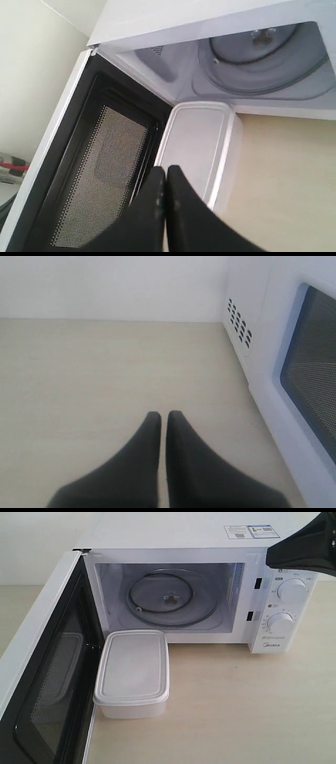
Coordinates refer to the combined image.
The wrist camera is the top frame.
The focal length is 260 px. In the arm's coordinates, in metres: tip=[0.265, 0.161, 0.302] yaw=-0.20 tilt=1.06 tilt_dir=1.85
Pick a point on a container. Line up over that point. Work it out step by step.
Container: at (197, 147)
Spot straight below the gripper: (317, 239)
Error right in the image ≈ -0.137 m
Error up in the image ≈ 0.144 m
Image right, in the arm's axes = (cos(yaw), sin(yaw)) = (cos(-0.20), sin(-0.20)) = (0.980, -0.199)
Image up, in the arm's axes = (-sin(yaw), cos(yaw)) = (0.199, 0.980)
Move = error right * image right + error up * image up = -0.137 * (0.980, -0.199) + 0.144 * (0.199, 0.980) = (-0.106, 0.168) m
Goal = tip + move = (0.265, 0.161) + (-0.106, 0.168) = (0.159, 0.329) m
Length of the move = sqrt((-0.106)^2 + 0.168^2) = 0.199 m
Lined up before moving (within 0.02 m)? 0.199 >= 0.02, so no
